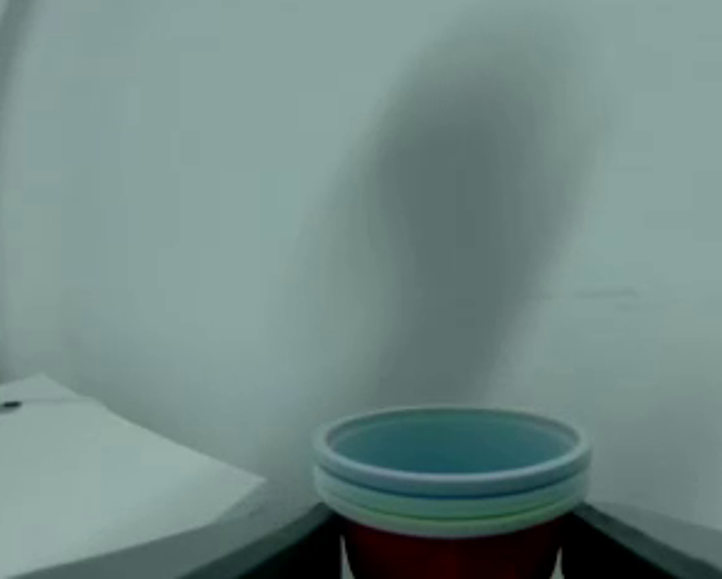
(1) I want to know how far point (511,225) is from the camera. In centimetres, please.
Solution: Estimated at 36.0 centimetres.
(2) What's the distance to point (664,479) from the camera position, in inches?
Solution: I'd estimate 11.3 inches.
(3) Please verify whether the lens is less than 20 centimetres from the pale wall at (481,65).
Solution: no
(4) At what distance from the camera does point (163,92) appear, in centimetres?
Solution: Maybe 58.9 centimetres.
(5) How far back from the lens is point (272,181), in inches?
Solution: 19.4 inches.
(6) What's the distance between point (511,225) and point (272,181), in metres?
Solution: Looks like 0.309 metres.
